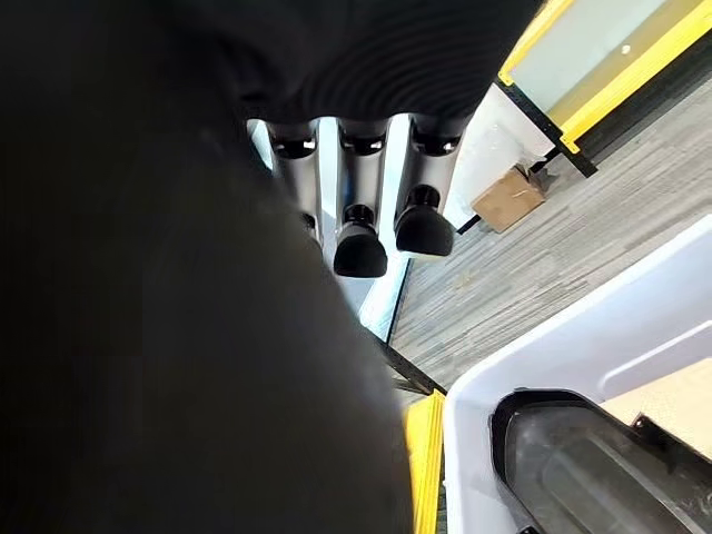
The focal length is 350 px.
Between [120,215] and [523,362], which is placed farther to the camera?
[523,362]

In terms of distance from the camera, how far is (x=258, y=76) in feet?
0.199

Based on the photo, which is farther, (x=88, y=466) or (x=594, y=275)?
(x=594, y=275)

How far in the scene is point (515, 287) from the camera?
111.7 cm

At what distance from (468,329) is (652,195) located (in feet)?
1.970

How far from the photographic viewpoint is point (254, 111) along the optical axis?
69 mm

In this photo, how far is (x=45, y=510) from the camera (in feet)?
0.122

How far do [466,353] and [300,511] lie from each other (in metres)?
1.161

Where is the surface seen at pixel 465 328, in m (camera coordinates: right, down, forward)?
(0.434, 0.155, 1.206)

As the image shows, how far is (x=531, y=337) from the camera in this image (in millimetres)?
359

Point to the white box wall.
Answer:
(579,335)

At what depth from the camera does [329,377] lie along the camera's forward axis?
0.061m

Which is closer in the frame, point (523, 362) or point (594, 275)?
point (523, 362)

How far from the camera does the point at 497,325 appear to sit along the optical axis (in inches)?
42.40

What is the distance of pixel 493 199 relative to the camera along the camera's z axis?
132.3 cm

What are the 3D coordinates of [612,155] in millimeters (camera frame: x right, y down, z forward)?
(880, -413, 1132)

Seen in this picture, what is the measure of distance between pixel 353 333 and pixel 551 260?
1176 mm

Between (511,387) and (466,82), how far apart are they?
14.95 inches
